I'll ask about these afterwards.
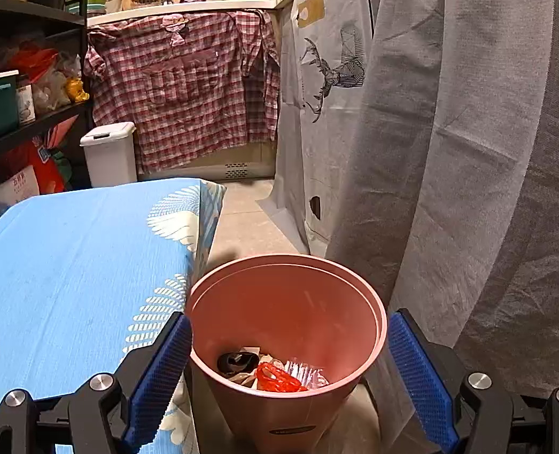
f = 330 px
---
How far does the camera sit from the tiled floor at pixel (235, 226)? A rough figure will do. Close to 1161 mm.
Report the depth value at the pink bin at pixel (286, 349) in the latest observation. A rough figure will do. The pink bin at pixel (286, 349) in the latest observation sits about 546 mm away.
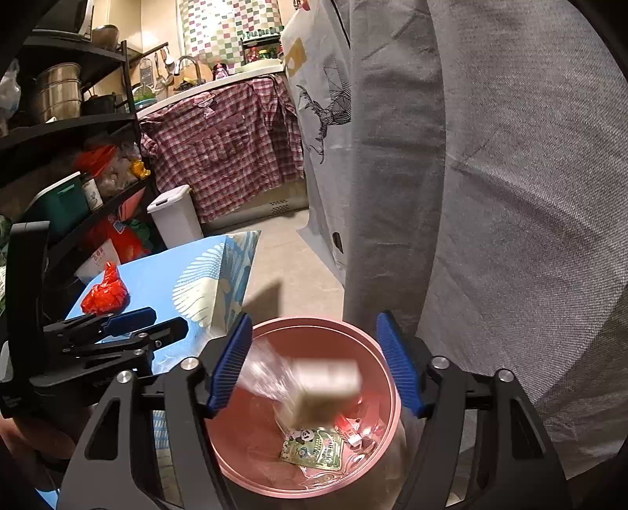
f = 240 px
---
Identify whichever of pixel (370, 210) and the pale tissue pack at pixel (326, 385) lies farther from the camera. the pale tissue pack at pixel (326, 385)
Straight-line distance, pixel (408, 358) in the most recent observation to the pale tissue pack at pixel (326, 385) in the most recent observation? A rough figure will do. My estimate is 350 mm.
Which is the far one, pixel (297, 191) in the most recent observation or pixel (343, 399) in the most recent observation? It's pixel (297, 191) in the most recent observation.
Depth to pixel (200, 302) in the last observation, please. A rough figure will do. Pixel (200, 302) in the last observation sits about 345 mm away.
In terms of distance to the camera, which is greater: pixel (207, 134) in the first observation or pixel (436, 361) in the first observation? Pixel (207, 134) in the first observation, by depth.
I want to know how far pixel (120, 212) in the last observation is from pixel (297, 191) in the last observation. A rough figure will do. I'd say 927 mm.
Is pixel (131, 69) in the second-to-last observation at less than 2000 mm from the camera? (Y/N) Y
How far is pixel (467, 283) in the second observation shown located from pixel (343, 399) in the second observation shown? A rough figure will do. 326 mm
